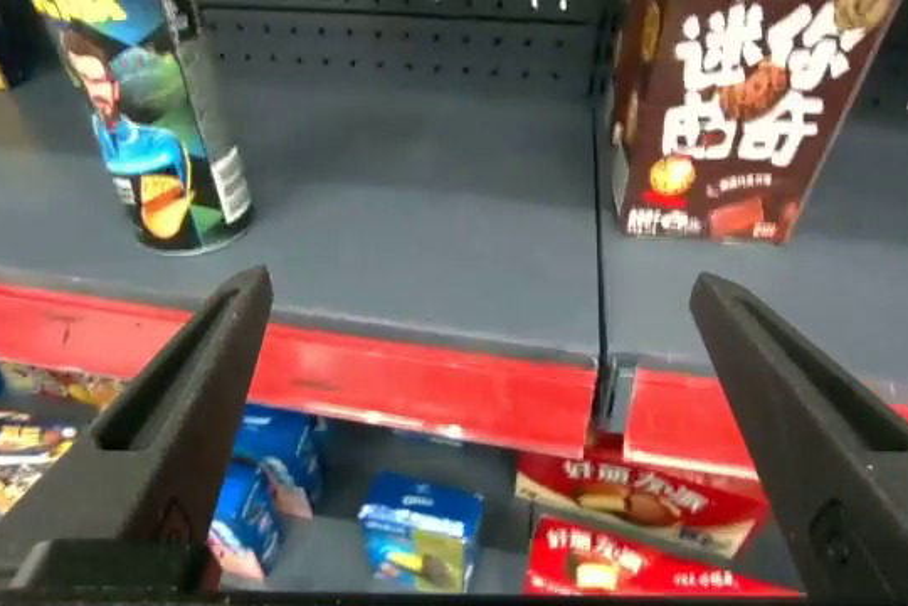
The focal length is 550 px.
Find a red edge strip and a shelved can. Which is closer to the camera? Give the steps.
Red edge strip: pixel (488, 398), depth ≈ 24.8 cm
Shelved can: pixel (130, 42), depth ≈ 22.5 cm
Compare the depths: 22.5 < 24.8
Answer: shelved can
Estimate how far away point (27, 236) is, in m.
0.309
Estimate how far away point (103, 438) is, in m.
0.077
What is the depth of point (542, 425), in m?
0.248
